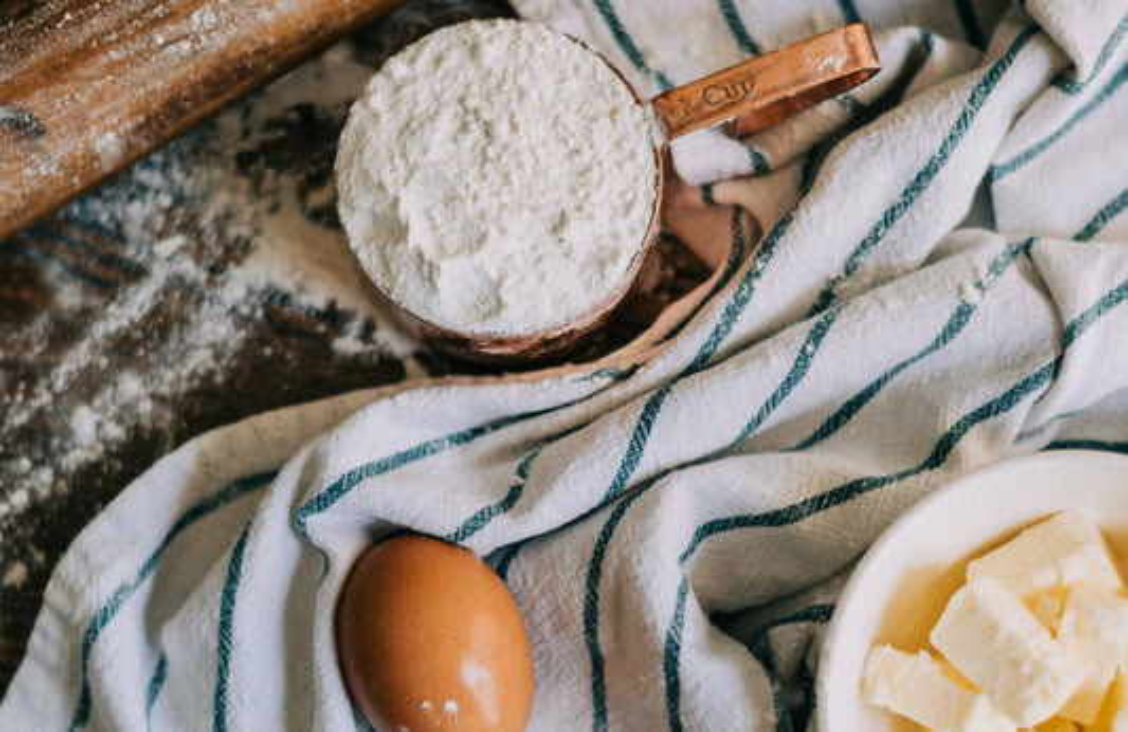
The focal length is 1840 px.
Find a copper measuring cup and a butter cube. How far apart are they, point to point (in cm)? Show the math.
Copper measuring cup: pixel (678, 117), depth ≈ 45.5 cm
Butter cube: pixel (1050, 557), depth ≈ 43.1 cm
Offset across the image ≈ 13.7 cm
Depth offset = 45.5 - 43.1 = 2.4 cm
Total distance = √(offset across the image² + depth offset²) = √(13.7² + 2.4²) = 13.9 cm
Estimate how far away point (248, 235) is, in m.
0.50
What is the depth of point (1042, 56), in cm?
46.6
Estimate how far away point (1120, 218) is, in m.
0.48
